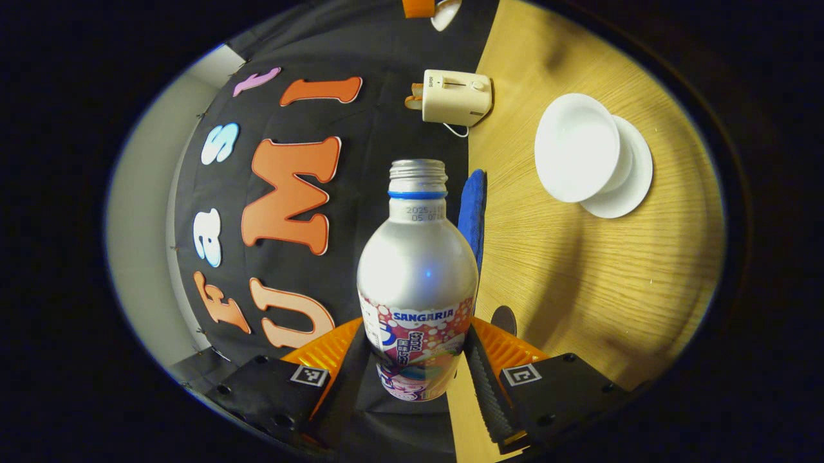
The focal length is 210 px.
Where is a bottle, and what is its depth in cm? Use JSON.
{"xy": [416, 265], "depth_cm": 8.7}
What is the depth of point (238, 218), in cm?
48.6
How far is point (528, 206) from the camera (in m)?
0.242
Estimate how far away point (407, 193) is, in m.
0.090
